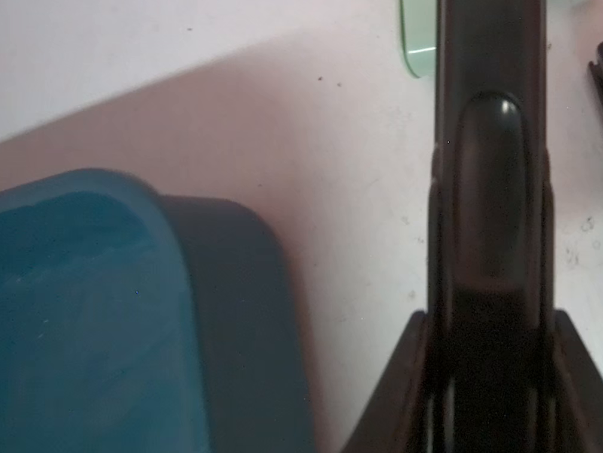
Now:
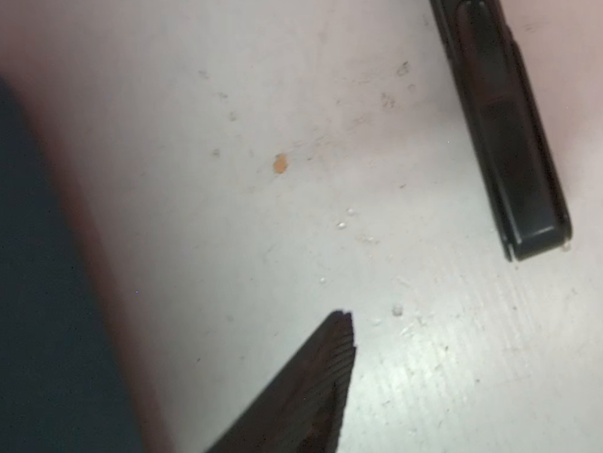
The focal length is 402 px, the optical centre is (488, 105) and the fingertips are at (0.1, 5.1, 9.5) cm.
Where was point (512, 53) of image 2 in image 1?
out of view
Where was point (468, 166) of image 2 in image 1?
out of view
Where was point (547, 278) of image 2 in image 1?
out of view
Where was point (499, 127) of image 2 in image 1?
out of view
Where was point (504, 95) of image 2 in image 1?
out of view
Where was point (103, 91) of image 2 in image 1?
[328, 230]
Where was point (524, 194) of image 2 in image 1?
out of view
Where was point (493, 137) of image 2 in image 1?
out of view
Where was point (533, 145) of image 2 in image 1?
out of view
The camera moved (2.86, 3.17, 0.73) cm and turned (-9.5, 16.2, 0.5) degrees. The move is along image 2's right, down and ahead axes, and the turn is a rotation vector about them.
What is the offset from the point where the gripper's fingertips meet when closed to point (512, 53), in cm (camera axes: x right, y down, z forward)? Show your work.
In image 1: out of view, so can't triangulate
Estimated depth ≈ 14.4 cm
Right of the camera ≈ 0.9 cm
Down from the camera ≈ -1.7 cm
From the fingertips = (right, down, depth) - fingertips = (0.9, -1.7, 14.4) - (0.1, 5.1, 9.5) = (0.8, -6.8, 4.9) cm
Between the fingers? no
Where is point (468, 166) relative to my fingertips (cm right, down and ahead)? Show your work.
In image 1: out of view, so can't triangulate
Estimated depth ≈ 17.2 cm
Right of the camera ≈ -0.8 cm
Down from the camera ≈ 2.4 cm
From the fingertips = (right, down, depth) - fingertips = (-0.8, 2.4, 17.2) - (0.1, 5.1, 9.5) = (-0.9, -2.7, 7.7) cm
Between the fingers? no
